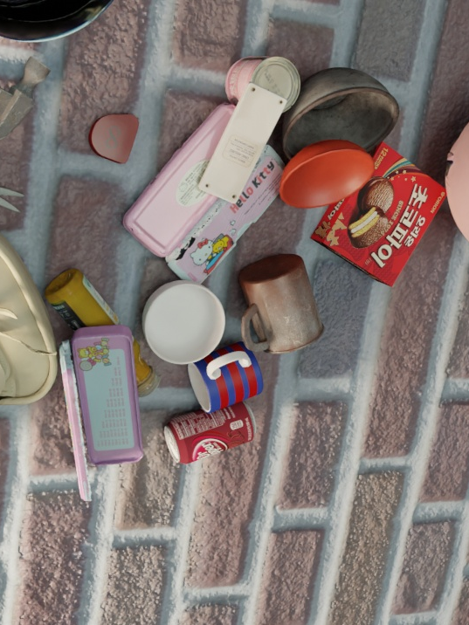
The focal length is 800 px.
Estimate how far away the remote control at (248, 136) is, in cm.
93.8
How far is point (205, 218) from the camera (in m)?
0.96
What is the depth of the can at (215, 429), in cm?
107.8
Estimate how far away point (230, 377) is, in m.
1.00
